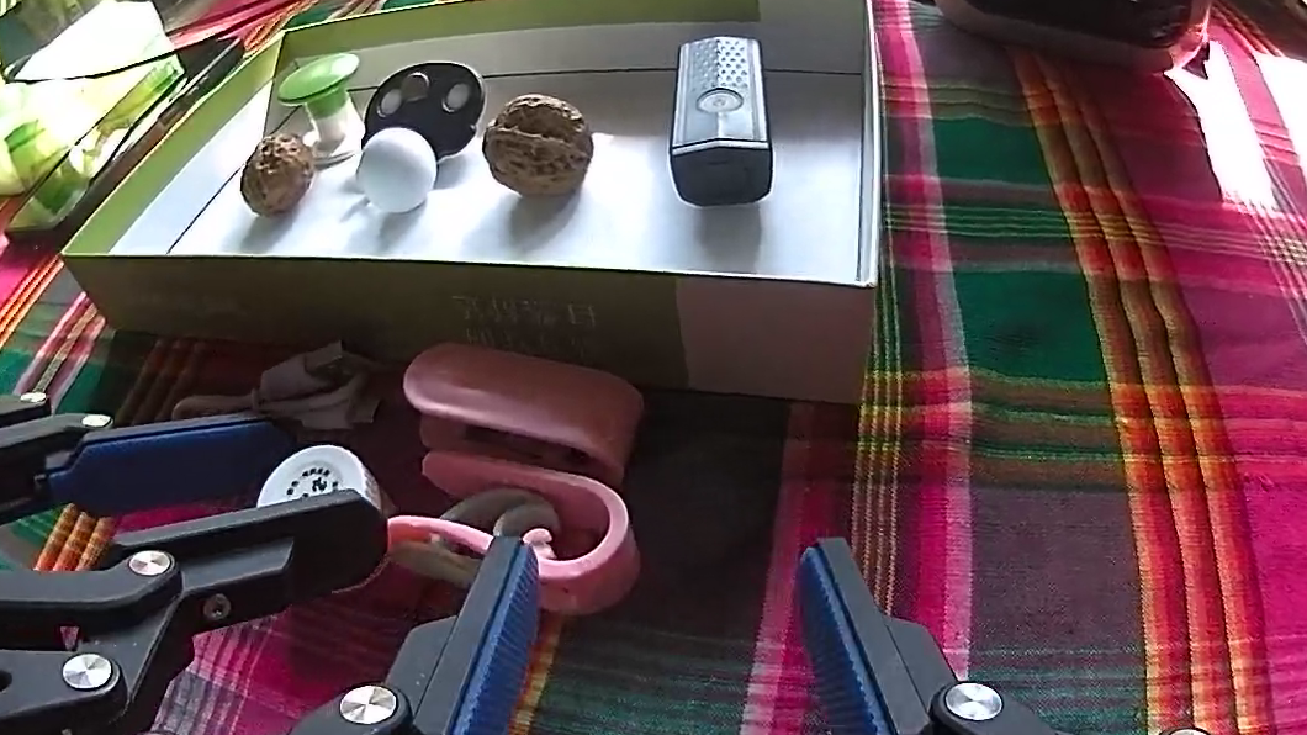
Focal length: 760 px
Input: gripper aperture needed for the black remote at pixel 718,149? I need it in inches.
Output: ~1.0in
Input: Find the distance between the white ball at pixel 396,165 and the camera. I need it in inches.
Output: ~8.4in
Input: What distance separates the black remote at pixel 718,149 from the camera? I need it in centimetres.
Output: ~19.0cm
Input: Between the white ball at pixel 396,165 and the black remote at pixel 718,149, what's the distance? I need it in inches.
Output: ~3.8in
